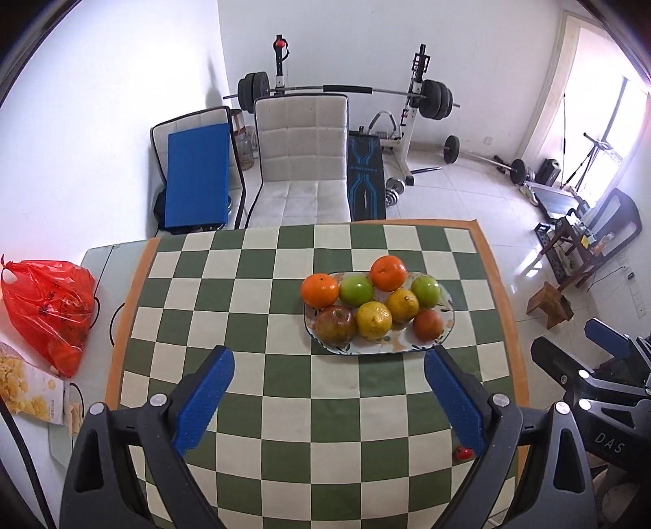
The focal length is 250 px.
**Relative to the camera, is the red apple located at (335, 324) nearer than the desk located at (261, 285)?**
Yes

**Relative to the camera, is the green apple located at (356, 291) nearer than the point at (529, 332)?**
Yes

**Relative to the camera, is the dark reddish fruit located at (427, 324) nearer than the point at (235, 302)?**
Yes

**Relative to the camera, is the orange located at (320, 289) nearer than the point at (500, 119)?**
Yes

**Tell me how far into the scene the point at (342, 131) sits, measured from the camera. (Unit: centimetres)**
92.9 centimetres

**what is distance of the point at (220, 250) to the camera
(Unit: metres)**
0.524 metres

